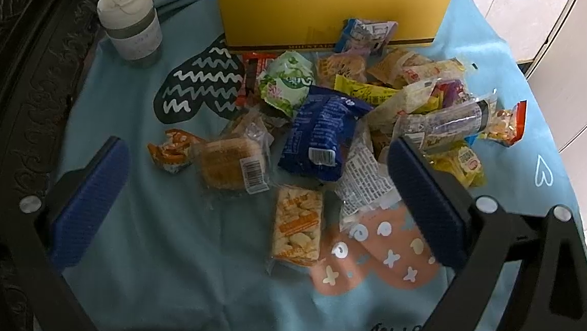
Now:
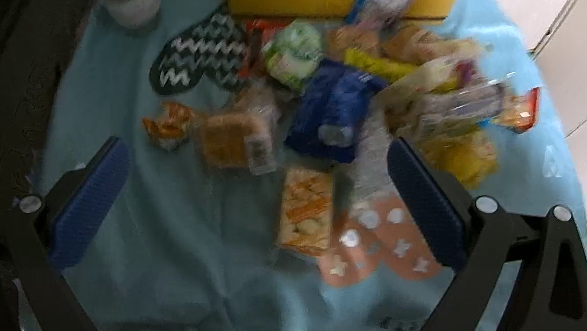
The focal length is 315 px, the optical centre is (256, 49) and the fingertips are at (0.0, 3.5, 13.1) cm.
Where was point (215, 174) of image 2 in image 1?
[214, 193]
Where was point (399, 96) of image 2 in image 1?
[382, 118]
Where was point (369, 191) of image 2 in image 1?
[356, 206]
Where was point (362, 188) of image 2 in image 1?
[350, 203]
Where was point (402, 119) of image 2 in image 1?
[387, 139]
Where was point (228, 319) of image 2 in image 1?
[227, 325]
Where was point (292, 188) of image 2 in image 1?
[285, 205]
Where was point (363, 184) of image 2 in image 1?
[351, 199]
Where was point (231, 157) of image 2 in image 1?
[228, 178]
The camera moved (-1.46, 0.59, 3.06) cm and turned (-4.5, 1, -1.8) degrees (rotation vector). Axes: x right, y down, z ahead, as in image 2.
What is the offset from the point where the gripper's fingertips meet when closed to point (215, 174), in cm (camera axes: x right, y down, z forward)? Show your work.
Match in image 1: (214, 193)
Lens distortion: too large to triangulate
Estimated depth ≈ 30.6 cm
Right of the camera ≈ -4.2 cm
Down from the camera ≈ 12.9 cm
From the fingertips = (right, down, depth) − fingertips = (-4.2, 12.9, 30.6) − (0.0, 3.5, 13.1) = (-4.2, 9.4, 17.5) cm
Between the fingers? no
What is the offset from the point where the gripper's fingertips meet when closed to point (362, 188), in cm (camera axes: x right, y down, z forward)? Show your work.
Match in image 1: (350, 203)
Lens distortion: too large to triangulate
Estimated depth ≈ 25.0 cm
Right of the camera ≈ 9.5 cm
Down from the camera ≈ 12.4 cm
From the fingertips = (right, down, depth) − fingertips = (9.5, 12.4, 25.0) − (0.0, 3.5, 13.1) = (9.5, 8.9, 11.9) cm
Between the fingers? no
